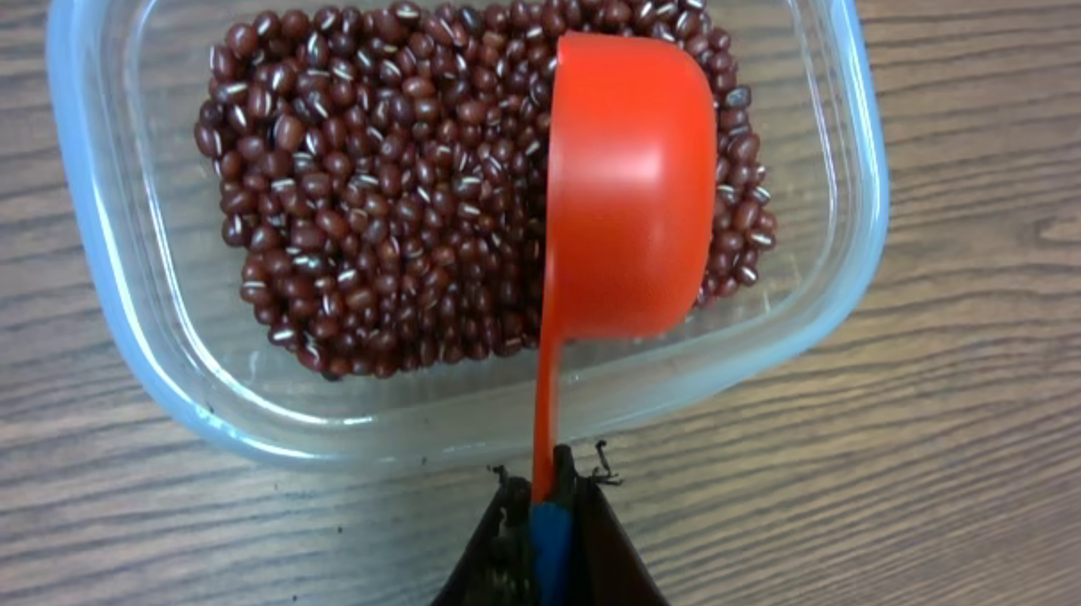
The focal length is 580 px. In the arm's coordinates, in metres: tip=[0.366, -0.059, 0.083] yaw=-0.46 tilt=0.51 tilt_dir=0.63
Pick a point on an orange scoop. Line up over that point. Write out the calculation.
Orange scoop: pixel (623, 177)
Where the gripper would land: (496, 417)
Error right in the picture ~ 0.013 m
Error up in the picture ~ 0.058 m
Picture right, in the arm's axes = (cos(yaw), sin(yaw)) = (cos(-0.46), sin(-0.46)) = (0.896, -0.444)
Picture up, in the arm's axes = (-sin(yaw), cos(yaw)) = (0.444, 0.896)
Move = error right * picture right + error up * picture up = 0.013 * (0.896, -0.444) + 0.058 * (0.444, 0.896) = (0.037, 0.046) m
New position = tip + move = (0.366, -0.059) + (0.037, 0.046) = (0.403, -0.013) m
Length of the move = sqrt(0.037**2 + 0.046**2) = 0.059 m
Lined up before moving (within 0.02 m)? 0.059 >= 0.02, so no
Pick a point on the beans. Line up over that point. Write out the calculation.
Beans: pixel (373, 212)
Where the gripper would land: (496, 417)
Error right in the picture ~ -0.034 m
Error up in the picture ~ 0.057 m
Picture right, in the arm's axes = (cos(yaw), sin(yaw)) = (cos(-0.46), sin(-0.46)) = (0.896, -0.444)
Picture up, in the arm's axes = (-sin(yaw), cos(yaw)) = (0.444, 0.896)
Move = error right * picture right + error up * picture up = -0.034 * (0.896, -0.444) + 0.057 * (0.444, 0.896) = (-0.005, 0.066) m
New position = tip + move = (0.366, -0.059) + (-0.005, 0.066) = (0.361, 0.007) m
Length of the move = sqrt((-0.005)**2 + 0.066**2) = 0.066 m
Lined up before moving (within 0.02 m)? 0.066 >= 0.02, so no
